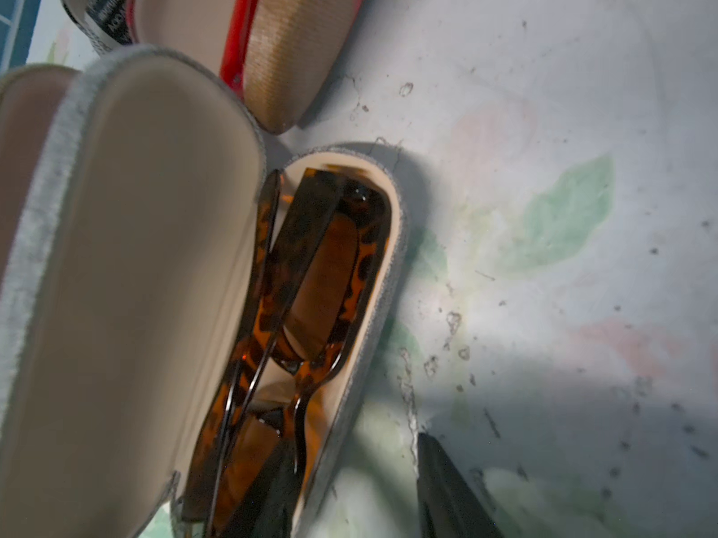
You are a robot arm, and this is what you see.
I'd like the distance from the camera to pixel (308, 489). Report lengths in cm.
Approx. 8.8 cm

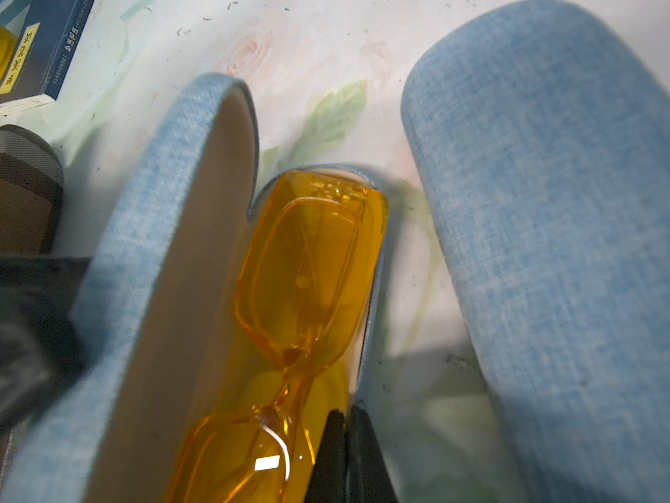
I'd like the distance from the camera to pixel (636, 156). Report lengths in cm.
Approx. 6.3 cm

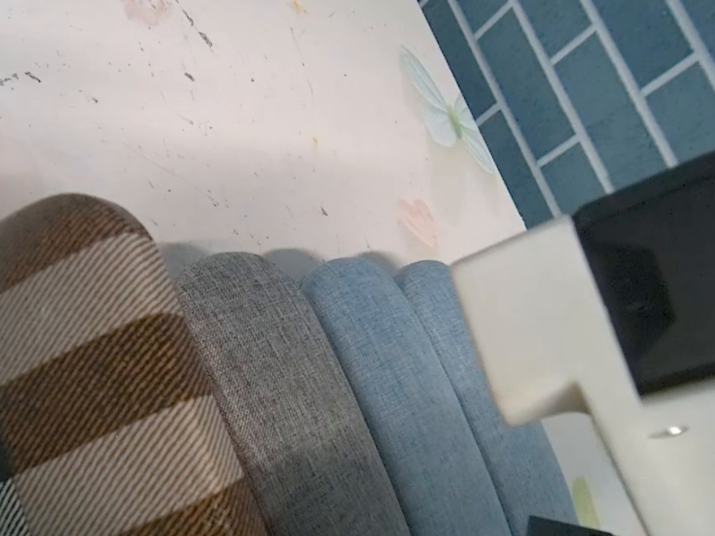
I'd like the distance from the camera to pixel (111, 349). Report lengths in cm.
Approx. 8.5 cm

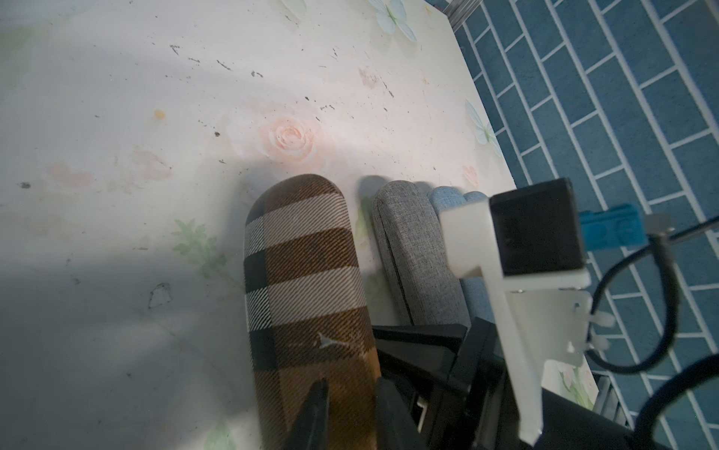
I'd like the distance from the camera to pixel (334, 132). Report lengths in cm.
Approx. 23.7 cm

